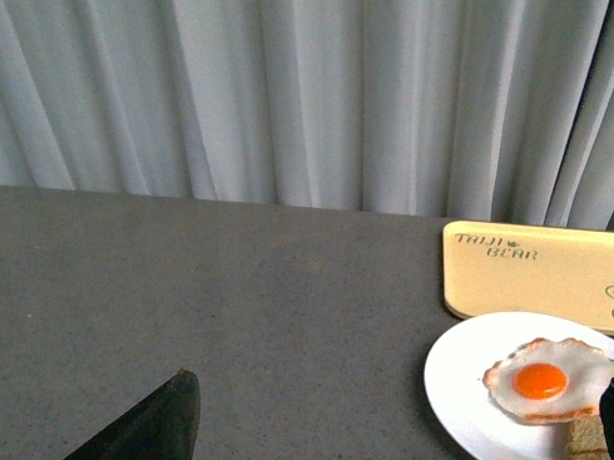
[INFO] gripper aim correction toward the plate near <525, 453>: 12.3 cm right and 22.9 cm down.
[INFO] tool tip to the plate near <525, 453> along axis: 18.4 cm.
